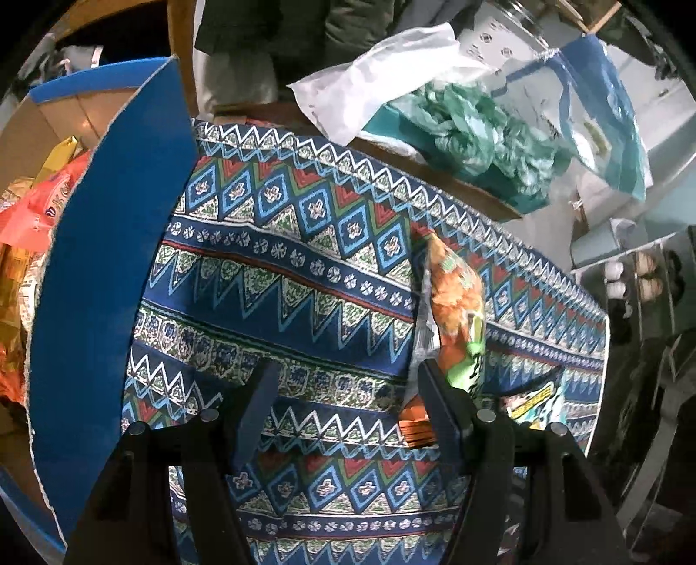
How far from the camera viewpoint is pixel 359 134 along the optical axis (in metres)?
0.30

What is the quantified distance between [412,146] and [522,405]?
344 millimetres

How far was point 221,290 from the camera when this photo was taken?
0.17 meters

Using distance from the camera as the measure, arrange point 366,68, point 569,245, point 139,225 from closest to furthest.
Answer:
point 139,225 < point 366,68 < point 569,245

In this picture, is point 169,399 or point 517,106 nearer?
point 169,399

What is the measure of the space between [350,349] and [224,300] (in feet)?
0.32

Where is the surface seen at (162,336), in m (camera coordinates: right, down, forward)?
(-0.133, 0.032, 0.159)

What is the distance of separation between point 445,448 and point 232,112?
71.4 centimetres

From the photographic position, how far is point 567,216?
1.05 meters

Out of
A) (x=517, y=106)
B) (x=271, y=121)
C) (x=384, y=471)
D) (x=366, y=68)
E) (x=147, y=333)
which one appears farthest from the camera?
(x=271, y=121)

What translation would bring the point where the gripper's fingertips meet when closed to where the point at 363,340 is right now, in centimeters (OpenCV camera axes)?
(1.3, 0.2, 7.2)

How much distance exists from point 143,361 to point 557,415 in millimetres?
457

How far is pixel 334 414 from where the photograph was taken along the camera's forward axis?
7.24 inches

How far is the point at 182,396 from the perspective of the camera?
14.7 cm

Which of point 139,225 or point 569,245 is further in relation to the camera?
point 569,245

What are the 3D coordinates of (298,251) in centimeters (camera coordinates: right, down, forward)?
(-3.4, -2.9, 18.6)

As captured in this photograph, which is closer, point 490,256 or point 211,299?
point 211,299

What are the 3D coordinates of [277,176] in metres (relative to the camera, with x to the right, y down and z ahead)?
(-0.053, -0.090, 0.188)

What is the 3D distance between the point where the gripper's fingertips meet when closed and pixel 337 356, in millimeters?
63

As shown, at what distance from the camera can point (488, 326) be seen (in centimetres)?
25.0

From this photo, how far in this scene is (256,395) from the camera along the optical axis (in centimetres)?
8.6

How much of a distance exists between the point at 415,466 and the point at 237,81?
0.73m

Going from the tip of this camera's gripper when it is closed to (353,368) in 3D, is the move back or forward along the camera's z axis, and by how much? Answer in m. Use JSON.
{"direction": "forward", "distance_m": 0.066}

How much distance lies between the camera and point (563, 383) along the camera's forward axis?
0.27 meters

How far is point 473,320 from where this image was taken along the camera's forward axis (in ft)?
0.57

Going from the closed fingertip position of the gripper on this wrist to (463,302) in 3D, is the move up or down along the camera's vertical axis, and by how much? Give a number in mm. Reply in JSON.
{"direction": "up", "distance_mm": 28}

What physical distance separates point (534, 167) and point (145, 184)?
0.42 m
